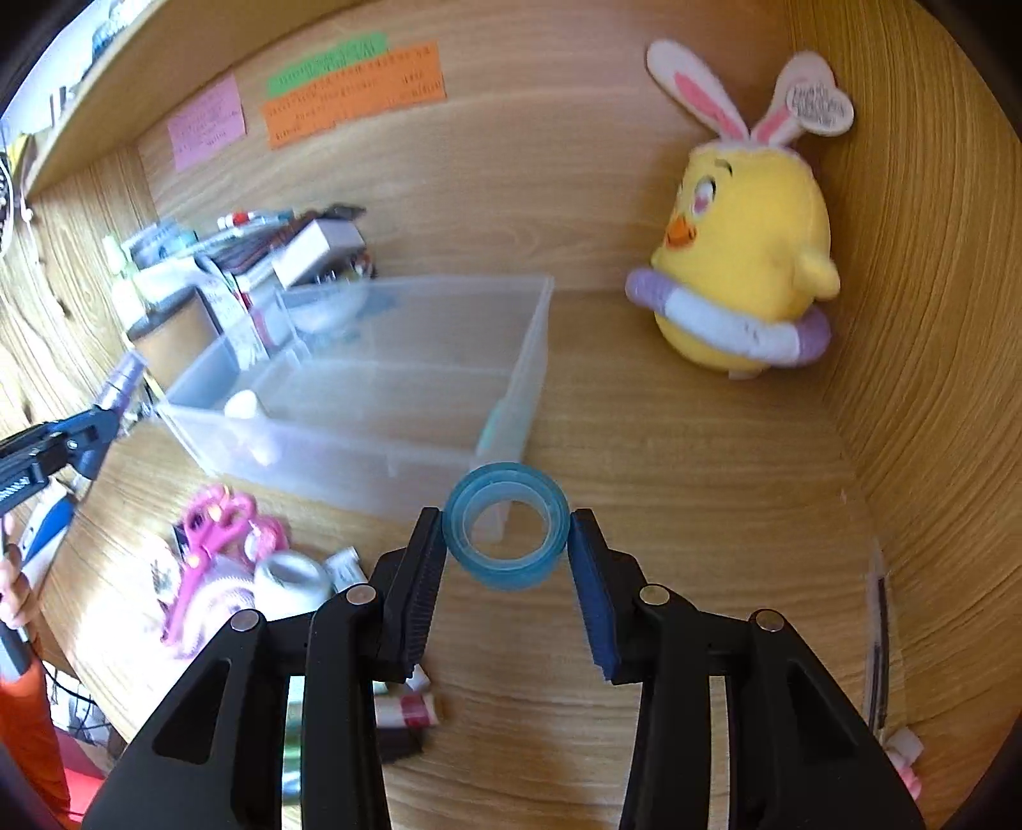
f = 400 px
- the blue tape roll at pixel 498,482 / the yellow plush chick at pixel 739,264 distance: 0.197 metres
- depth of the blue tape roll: 0.122 metres
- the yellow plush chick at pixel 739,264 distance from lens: 0.192 metres
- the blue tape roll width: 0.038 metres
